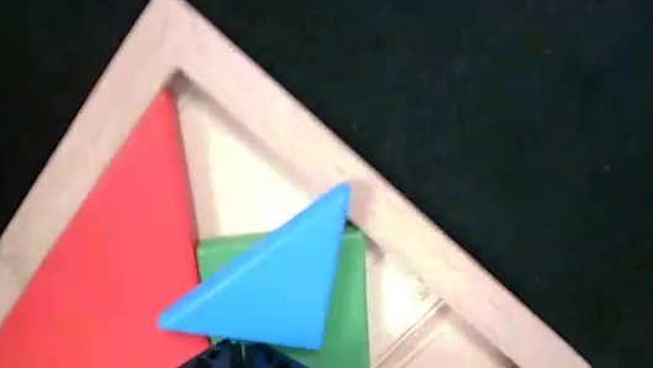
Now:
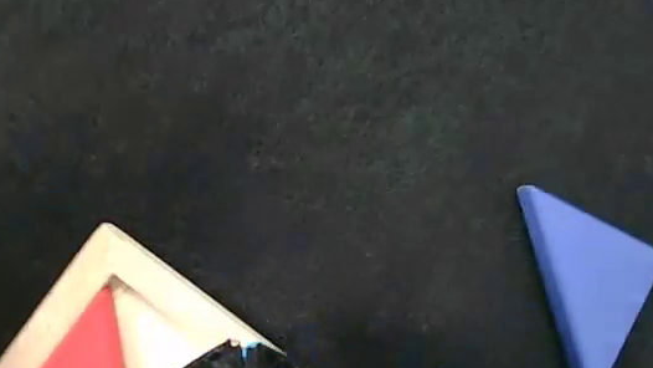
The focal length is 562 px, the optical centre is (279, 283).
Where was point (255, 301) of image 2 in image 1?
[376, 120]
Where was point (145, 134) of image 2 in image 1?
out of view
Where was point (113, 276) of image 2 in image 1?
[178, 71]
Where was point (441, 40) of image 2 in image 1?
out of view
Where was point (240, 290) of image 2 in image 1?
[356, 102]
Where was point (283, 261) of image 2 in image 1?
[425, 59]
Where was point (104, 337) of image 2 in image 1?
[167, 163]
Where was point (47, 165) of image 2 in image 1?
out of view
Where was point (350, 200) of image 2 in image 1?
out of view
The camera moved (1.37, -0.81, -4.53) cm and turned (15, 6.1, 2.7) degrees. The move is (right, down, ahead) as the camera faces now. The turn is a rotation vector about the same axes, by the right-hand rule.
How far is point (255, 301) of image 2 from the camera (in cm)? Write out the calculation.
In image 1: (376, 120)
Lens distortion: small
With the camera's turn undone = (376, 120) rotated by (-15, -6.1, -2.7) degrees = (308, 270)
Disparity in x = 308 - 255 = 53 px
Pixels from centre = 308 - 279 = 29 px
Depth = (focal length × move right - pixels from centre × move ahead) / disparity = (562 × 1.37 - 29 × (-4.53)) / 53 = (769.94 - (-131.37)) / 53 = 901.31 / 53 = 17.0 cm
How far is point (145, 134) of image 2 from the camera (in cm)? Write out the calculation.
In image 1: out of view, so can't triangulate
Depth ≈ 16.0 cm
